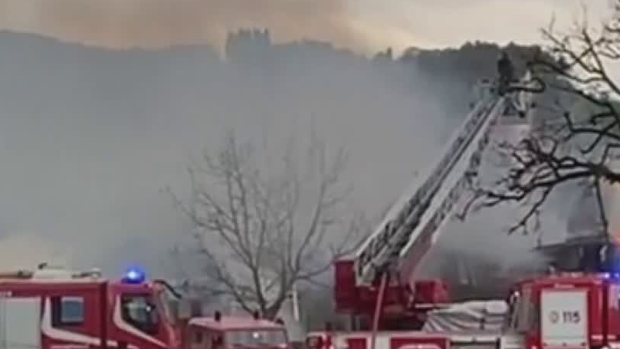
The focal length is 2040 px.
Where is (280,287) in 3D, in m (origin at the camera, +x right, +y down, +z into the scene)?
(-0.97, 3.73, 67.60)

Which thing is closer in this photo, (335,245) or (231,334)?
(231,334)

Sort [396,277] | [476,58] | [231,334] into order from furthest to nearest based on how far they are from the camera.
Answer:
[476,58] → [396,277] → [231,334]

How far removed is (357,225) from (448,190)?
9.48m

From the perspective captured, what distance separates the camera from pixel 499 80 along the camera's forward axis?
5083cm

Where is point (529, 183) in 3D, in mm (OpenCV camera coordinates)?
(5331, 221, 49747)

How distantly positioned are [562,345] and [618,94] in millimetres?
10283

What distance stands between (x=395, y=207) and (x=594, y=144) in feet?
20.5

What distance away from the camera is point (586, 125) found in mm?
51883

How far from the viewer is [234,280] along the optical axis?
6866 cm

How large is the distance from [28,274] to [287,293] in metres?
24.2

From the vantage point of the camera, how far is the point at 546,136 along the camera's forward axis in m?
51.4

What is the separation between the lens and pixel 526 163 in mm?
49829

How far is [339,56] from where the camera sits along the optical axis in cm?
6219

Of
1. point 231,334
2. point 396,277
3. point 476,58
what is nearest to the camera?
point 231,334

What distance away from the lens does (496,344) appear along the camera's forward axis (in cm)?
4444

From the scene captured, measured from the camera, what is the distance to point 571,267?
52.2 m

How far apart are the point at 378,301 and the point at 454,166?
514 cm

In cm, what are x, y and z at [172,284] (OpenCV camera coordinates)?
(-348, 278, 5134)

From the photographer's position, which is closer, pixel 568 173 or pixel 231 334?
pixel 231 334

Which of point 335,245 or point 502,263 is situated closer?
point 502,263

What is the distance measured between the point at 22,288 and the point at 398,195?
1353 centimetres

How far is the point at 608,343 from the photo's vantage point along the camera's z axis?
145 ft
